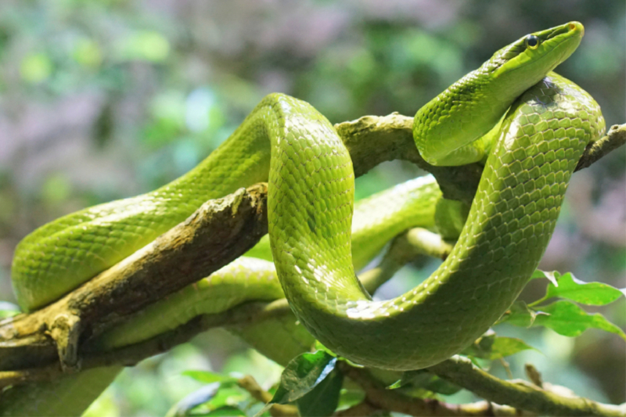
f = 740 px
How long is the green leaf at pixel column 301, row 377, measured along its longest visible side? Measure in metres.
It's 0.043 metres long.
